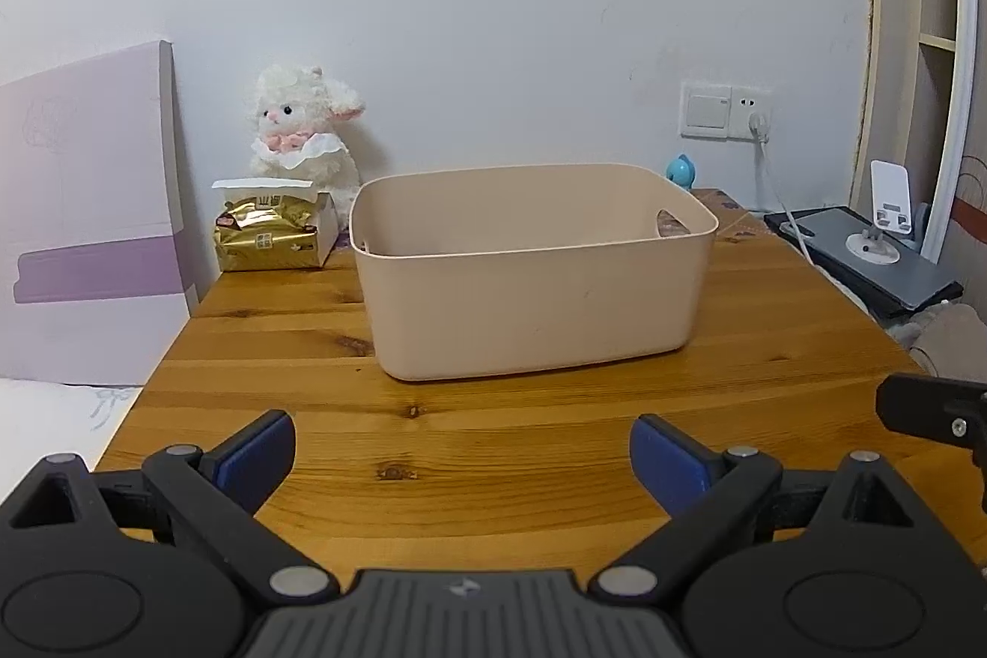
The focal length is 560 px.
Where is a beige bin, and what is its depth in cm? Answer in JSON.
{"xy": [486, 270], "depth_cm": 38.6}
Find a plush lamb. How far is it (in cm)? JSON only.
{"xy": [299, 105], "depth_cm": 68.8}
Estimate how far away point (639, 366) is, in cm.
45.7
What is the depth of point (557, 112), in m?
0.817
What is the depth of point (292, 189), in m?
0.626
